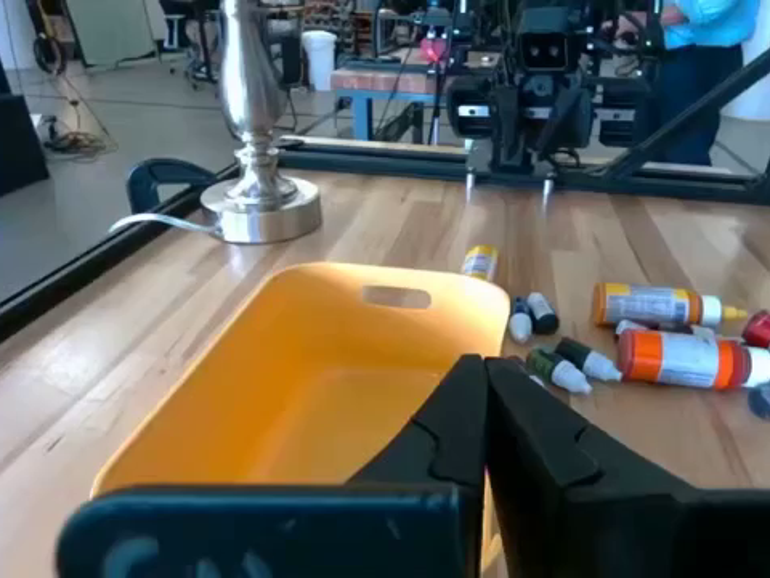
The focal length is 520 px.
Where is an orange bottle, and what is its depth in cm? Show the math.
Pixel: (661, 358)
Opposite edges: (708, 388), (713, 339)
Size in pixels = sqrt((713 - 708)^2 + (388 - 339)^2) = 49 px
Physical size: about 3.4 cm
Depth = focal length * physical size / size in pixels = 520 * 3.4 / 49 = 36.1 cm
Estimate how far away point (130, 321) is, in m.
0.408
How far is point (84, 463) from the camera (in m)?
0.285
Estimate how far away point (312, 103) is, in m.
4.762
